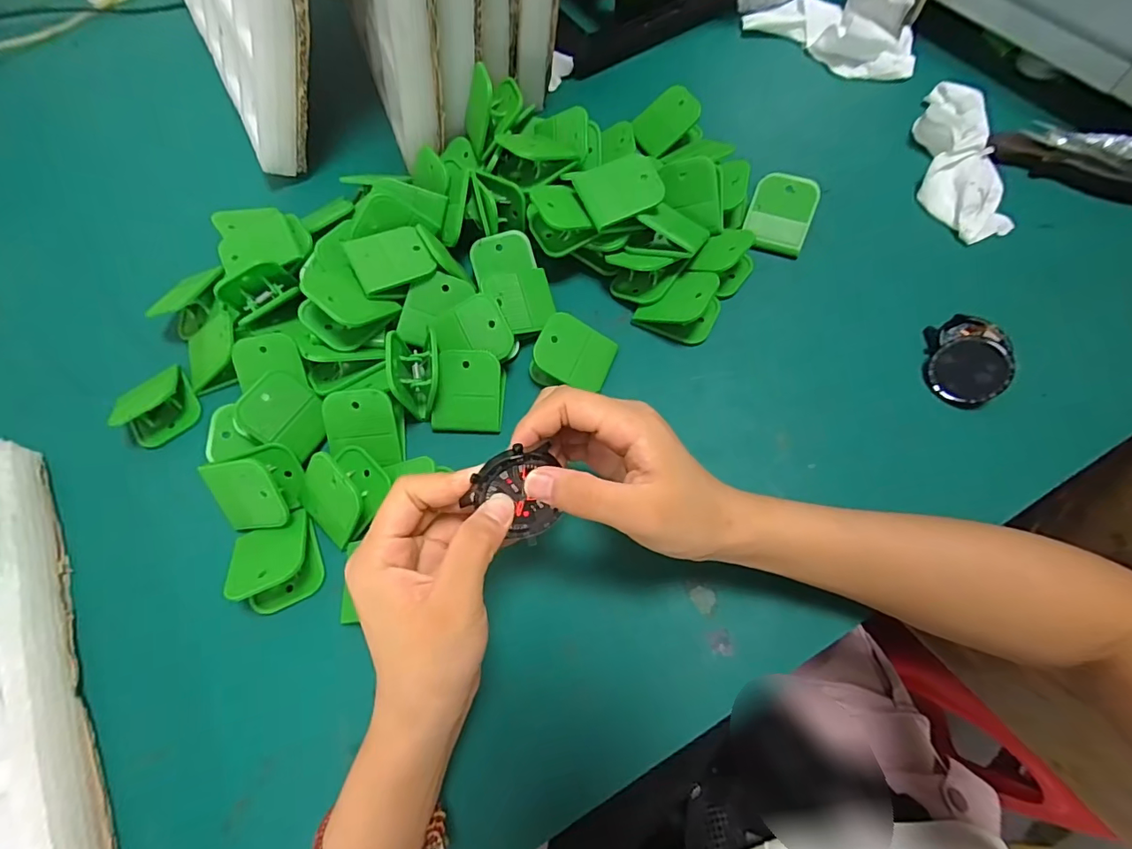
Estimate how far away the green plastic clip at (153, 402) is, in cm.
36.4
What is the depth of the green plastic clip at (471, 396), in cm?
34.4
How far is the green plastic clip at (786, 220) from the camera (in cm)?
38.7
